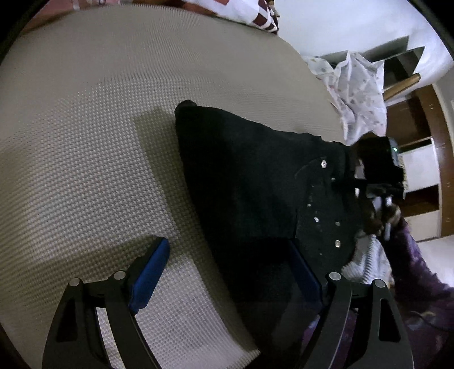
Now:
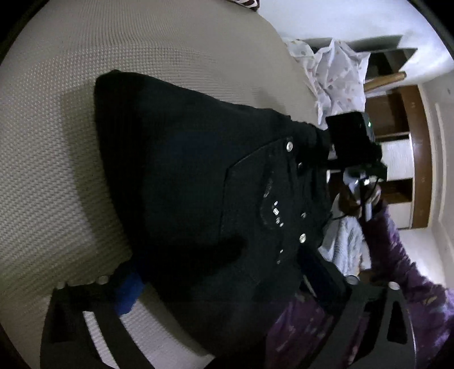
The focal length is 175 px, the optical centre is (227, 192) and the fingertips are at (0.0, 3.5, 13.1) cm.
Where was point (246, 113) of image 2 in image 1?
[292, 140]
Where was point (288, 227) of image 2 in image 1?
[326, 233]
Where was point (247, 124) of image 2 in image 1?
[294, 149]
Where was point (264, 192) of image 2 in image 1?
[307, 202]
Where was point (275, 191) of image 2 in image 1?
[315, 202]
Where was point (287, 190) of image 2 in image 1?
[324, 202]
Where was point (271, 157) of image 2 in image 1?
[311, 173]
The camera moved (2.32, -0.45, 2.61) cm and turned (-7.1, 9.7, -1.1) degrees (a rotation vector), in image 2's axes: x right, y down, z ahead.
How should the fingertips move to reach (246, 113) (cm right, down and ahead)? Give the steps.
In image 1: (292, 140)
Lens distortion: too large to triangulate
Depth by eye ≈ 12.6 cm
Right of the camera ≈ 1.5 cm
Down from the camera ≈ -6.1 cm
From the fingertips = (right, down, depth) - fingertips = (1.5, -6.1, 12.6) - (0.0, 3.5, 13.1) = (1.5, -9.6, -0.5) cm
Is that point where the fingertips would close? no
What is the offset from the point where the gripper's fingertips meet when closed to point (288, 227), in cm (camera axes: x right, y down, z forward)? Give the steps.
In image 1: (326, 233)
Lens distortion: too large to triangulate
Depth by eye ≈ 17.8 cm
Right of the camera ≈ 6.6 cm
Down from the camera ≈ 3.8 cm
From the fingertips = (right, down, depth) - fingertips = (6.6, 3.8, 17.8) - (0.0, 3.5, 13.1) = (6.6, 0.3, 4.7) cm
Is that point where the fingertips would close? no
